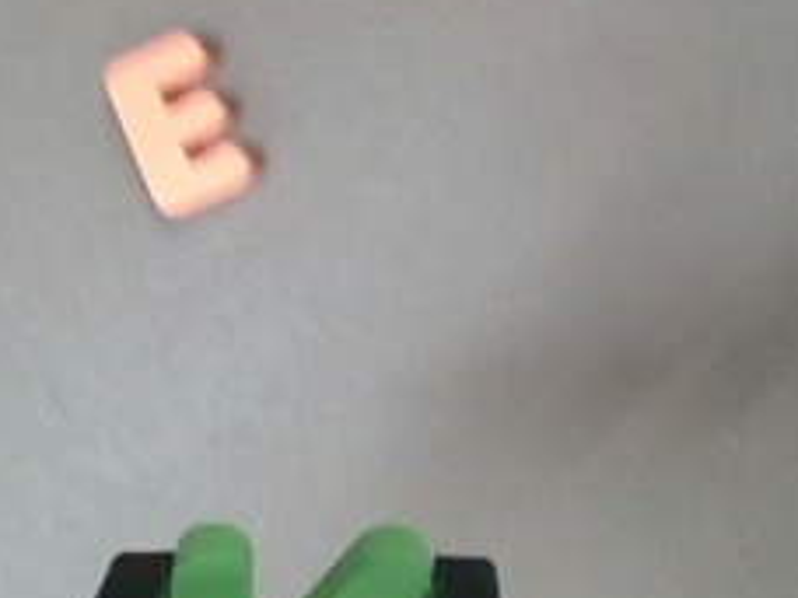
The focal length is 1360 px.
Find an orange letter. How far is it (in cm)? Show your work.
Pixel: (176, 120)
Opposite edges: (147, 42), (212, 205)
Size in the image = sqrt((212 - 147)**2 + (205 - 42)**2) = 175 px
Physical size ~ 3.4 cm
Distance = focal length * physical size / size in the image = 1360 * 3.4 / 175 = 26.4 cm
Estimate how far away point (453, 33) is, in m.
0.263
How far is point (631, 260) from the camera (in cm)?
25.8
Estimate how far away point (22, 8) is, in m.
0.276
